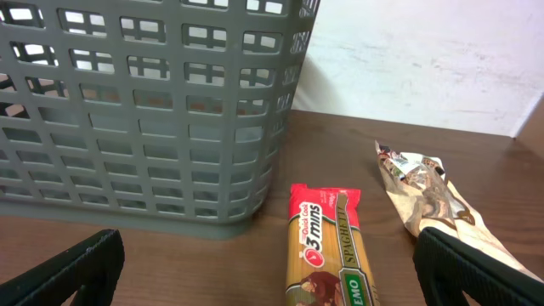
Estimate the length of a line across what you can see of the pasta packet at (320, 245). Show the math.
True size ≈ 7.7 cm
Endpoints: (288, 245), (363, 245)
Size in the image = 363 - 288 = 75 px
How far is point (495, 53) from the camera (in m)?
0.54
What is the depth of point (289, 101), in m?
0.23
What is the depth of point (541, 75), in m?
0.56
